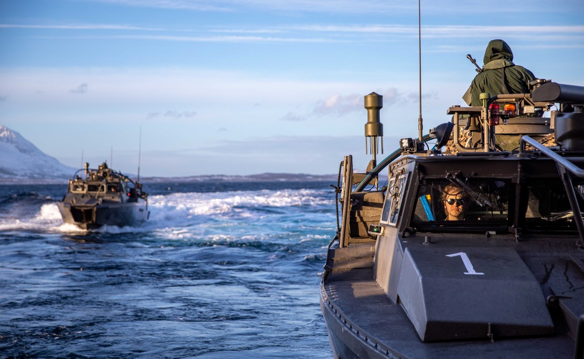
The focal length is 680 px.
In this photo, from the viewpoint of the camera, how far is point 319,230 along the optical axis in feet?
92.4

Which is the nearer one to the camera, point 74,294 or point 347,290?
point 347,290

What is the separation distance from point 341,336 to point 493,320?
4.21ft

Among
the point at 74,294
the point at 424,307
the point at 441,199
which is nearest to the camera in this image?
the point at 424,307

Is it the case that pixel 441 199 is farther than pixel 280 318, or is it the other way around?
pixel 280 318

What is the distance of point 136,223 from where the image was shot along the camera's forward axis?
105ft

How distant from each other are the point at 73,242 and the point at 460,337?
23.4 meters

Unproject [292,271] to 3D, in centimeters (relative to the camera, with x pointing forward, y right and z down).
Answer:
(1681, 2, 225)

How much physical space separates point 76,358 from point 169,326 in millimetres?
1854

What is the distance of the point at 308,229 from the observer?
28.8 m

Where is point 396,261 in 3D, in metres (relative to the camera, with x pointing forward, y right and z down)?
(5.40, 0.83, 0.64)

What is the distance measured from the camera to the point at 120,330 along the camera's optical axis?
1025 cm

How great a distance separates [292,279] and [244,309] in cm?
371

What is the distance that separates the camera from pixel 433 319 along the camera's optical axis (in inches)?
168

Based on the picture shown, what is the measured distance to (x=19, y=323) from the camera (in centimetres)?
1073

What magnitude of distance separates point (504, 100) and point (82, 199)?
81.5ft

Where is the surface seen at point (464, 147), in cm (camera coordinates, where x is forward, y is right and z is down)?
(772, 195, -36)

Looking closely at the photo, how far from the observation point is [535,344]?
4168 millimetres

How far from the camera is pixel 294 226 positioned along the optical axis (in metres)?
30.8

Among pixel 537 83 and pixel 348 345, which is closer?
pixel 348 345

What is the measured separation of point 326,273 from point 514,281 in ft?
8.15

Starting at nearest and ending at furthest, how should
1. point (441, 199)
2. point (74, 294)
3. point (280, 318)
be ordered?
1. point (441, 199)
2. point (280, 318)
3. point (74, 294)

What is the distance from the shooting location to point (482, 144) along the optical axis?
722cm
